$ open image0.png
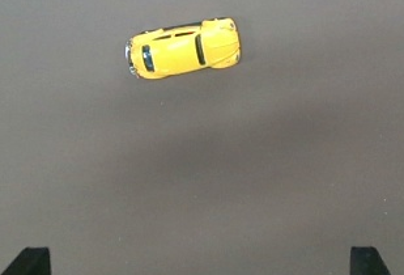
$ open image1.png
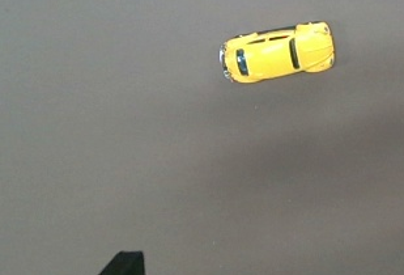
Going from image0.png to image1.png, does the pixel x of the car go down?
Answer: no
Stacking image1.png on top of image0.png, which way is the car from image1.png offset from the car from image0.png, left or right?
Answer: right
